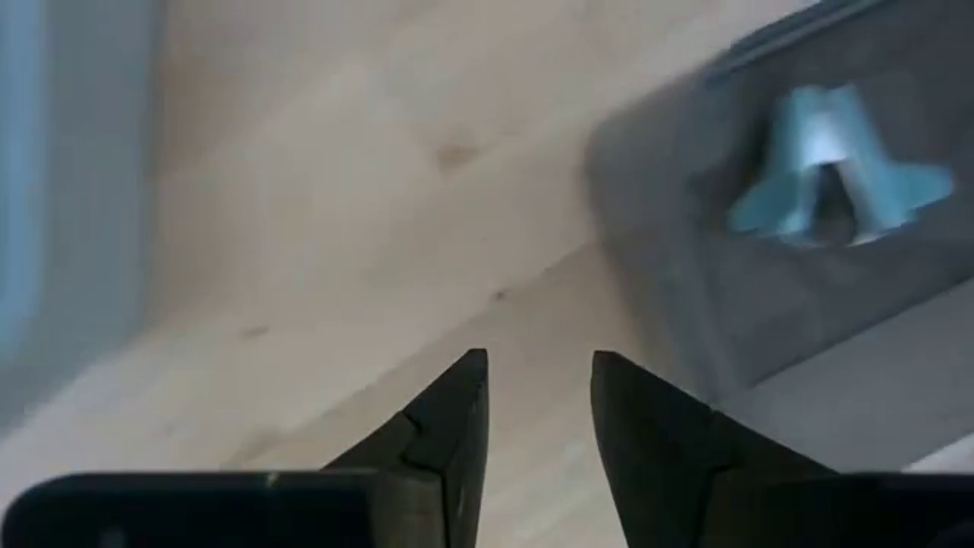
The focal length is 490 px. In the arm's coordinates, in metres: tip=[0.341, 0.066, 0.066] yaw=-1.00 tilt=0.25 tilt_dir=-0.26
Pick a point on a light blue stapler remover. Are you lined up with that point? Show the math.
Light blue stapler remover: pixel (821, 165)
Going straight down, the gripper lands at: (484, 297)
Gap right in the picture ≈ 0.124 m
Gap up in the picture ≈ 0.047 m
Picture right, in the arm's axes = (cos(yaw), sin(yaw)) = (cos(-1.00), sin(-1.00)) = (0.540, -0.841)
Picture up, in the arm's axes = (-sin(yaw), cos(yaw)) = (0.841, 0.540)
Move = gap right * picture right + gap up * picture up = 0.124 * (0.540, -0.841) + 0.047 * (0.841, 0.540) = (0.106, -0.079) m
Target = tip + move = (0.341, 0.066) + (0.106, -0.079) = (0.447, -0.013) m
Length of the move = sqrt(0.106^2 + (-0.079)^2) = 0.132 m
Lined up (within 0.02 m)? 0.132 >= 0.02, so no
